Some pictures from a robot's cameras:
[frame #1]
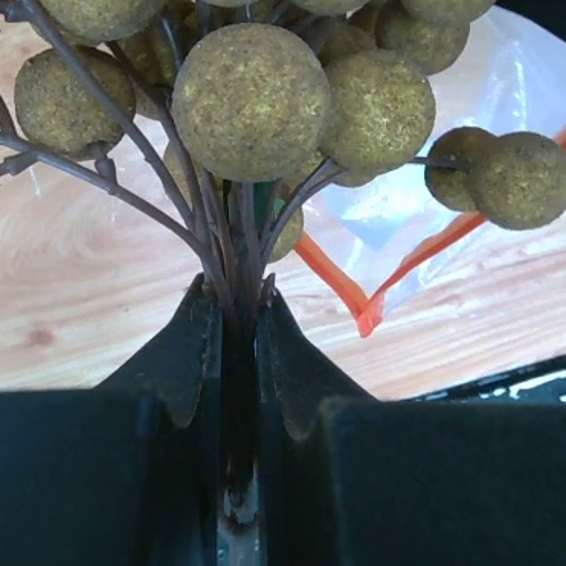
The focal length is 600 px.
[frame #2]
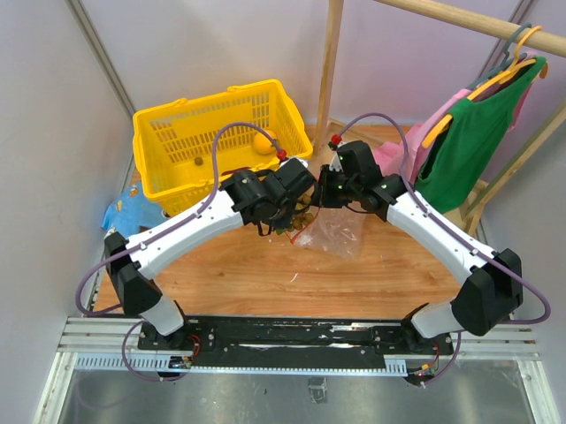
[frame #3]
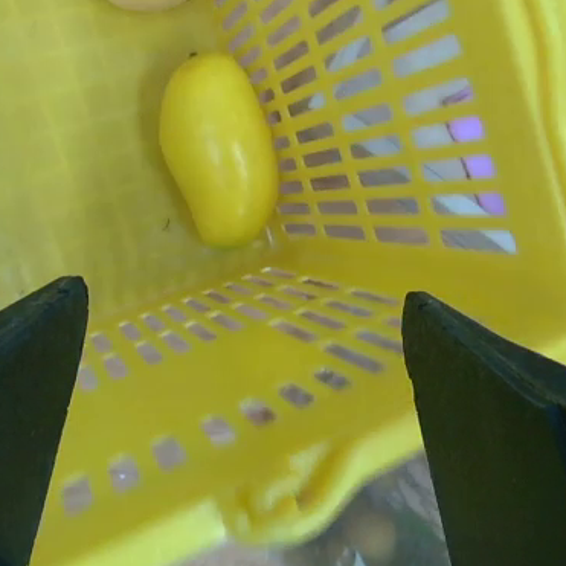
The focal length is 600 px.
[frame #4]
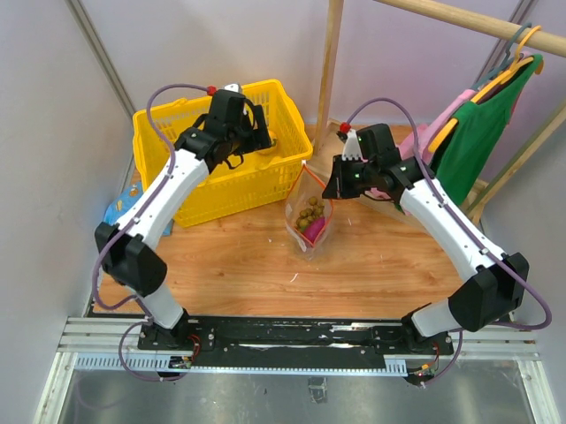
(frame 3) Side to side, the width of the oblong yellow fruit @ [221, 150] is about 0.066 m.
